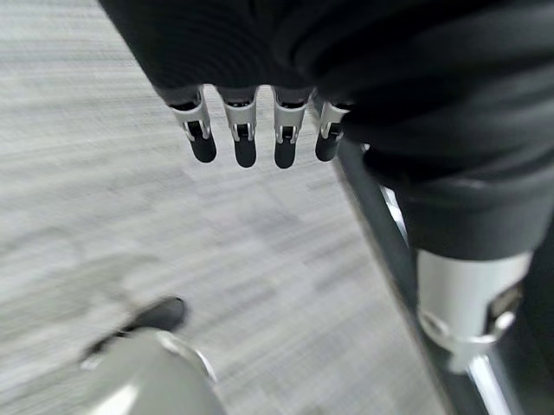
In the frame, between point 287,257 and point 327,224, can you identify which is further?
point 327,224

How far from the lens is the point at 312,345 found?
2.128 ft

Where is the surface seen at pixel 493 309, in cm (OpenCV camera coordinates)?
(5.4, 2.2, 6.8)

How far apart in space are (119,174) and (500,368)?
40.01 inches

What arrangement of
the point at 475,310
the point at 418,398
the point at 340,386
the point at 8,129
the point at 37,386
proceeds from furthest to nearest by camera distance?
1. the point at 418,398
2. the point at 340,386
3. the point at 8,129
4. the point at 37,386
5. the point at 475,310

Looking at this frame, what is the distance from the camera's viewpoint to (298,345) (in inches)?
24.97

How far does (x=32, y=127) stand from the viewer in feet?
1.747

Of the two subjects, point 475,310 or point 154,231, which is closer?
point 475,310

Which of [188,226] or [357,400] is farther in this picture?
[357,400]

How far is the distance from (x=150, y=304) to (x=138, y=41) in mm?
561

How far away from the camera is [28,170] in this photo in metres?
0.512

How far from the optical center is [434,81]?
4.6cm

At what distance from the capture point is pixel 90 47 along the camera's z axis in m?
0.616

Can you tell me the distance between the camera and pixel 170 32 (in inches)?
2.46

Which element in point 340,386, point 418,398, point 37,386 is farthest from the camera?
point 418,398

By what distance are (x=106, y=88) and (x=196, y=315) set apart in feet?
1.778

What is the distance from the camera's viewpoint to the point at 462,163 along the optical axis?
4.5cm

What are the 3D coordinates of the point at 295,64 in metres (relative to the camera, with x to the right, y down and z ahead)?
(0.003, -0.038, 0.066)

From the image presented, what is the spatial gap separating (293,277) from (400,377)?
407 mm

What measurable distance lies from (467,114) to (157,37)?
0.224 feet

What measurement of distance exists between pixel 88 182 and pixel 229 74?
0.601 m

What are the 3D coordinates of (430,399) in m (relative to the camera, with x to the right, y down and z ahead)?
(0.413, 0.496, 0.749)

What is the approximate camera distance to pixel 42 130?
53.8 cm
